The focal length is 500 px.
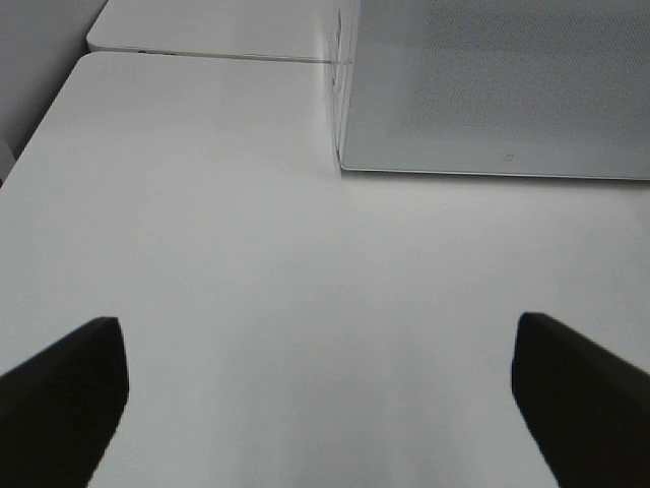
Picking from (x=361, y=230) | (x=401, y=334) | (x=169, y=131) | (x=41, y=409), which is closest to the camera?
(x=41, y=409)

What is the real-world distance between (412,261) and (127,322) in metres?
0.240

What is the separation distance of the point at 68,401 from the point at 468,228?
0.423m

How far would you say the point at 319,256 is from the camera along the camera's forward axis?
44.6cm

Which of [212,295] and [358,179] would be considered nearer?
[212,295]

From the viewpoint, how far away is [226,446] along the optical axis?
334 mm

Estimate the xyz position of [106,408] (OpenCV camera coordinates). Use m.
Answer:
(-0.047, 0.040, 0.109)

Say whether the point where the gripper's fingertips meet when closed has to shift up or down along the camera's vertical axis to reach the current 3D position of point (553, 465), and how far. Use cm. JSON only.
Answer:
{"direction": "down", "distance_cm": 1.9}

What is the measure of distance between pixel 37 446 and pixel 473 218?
44.5cm

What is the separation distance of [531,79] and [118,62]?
0.496 metres

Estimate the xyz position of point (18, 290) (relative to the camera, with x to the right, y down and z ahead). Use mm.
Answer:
(-246, 55, 408)

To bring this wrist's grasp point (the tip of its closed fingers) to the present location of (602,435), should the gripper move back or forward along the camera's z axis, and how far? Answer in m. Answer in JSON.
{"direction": "back", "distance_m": 0.032}

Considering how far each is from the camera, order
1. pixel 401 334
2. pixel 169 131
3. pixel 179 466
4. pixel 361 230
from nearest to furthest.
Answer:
pixel 179 466
pixel 401 334
pixel 361 230
pixel 169 131

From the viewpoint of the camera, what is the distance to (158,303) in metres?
0.406

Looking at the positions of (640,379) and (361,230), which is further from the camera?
(361,230)

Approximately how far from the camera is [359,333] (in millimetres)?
395

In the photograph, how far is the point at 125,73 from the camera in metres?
0.630

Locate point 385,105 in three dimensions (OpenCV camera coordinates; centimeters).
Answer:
(5.5, -10.2, 44.1)

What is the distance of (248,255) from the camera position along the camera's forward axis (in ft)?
1.455

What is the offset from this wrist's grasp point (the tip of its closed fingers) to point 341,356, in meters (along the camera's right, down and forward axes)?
(0.014, 0.070, 0.261)

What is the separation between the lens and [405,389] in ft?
1.201

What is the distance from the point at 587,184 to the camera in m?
0.521

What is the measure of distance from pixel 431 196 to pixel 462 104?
0.099 m

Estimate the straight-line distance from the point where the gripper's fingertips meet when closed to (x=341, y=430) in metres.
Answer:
0.250

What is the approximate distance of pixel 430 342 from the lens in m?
0.393

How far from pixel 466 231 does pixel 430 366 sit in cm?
14.6

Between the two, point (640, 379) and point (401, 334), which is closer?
point (640, 379)
